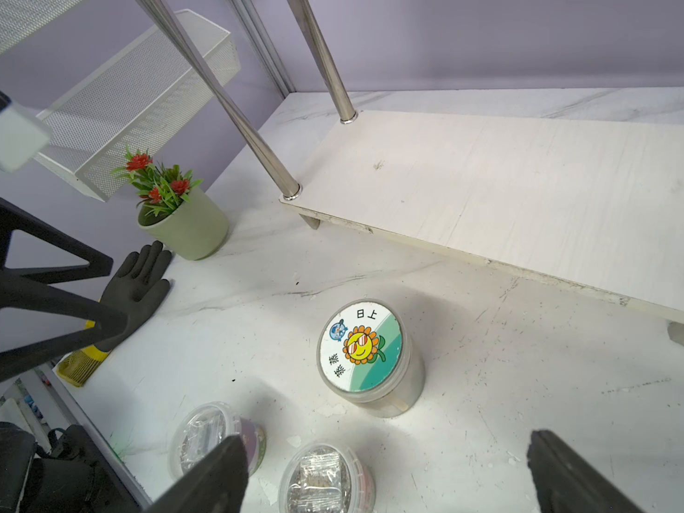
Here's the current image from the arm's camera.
remaining stroke from the fingertips to the container seen at column 370, row 364:
13.7 centimeters
end effector lateral offset to the container seen at column 370, row 364:
left 1.4 centimeters
